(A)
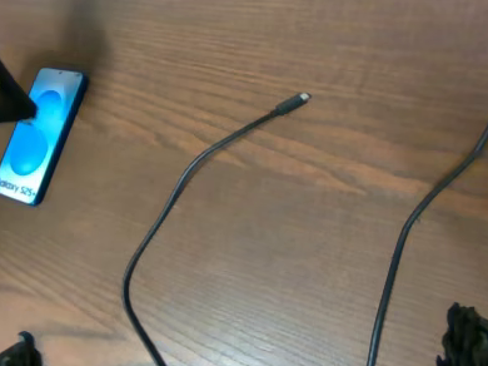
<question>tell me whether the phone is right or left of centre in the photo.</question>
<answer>left</answer>
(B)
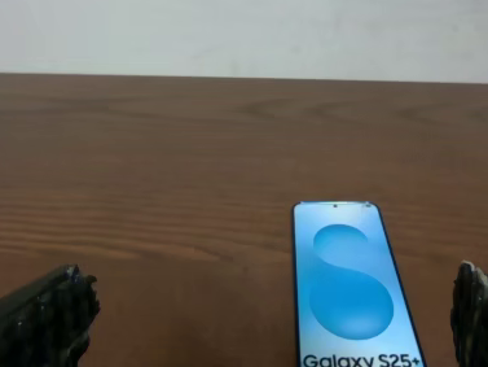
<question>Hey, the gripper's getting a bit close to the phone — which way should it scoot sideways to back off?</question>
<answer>left</answer>
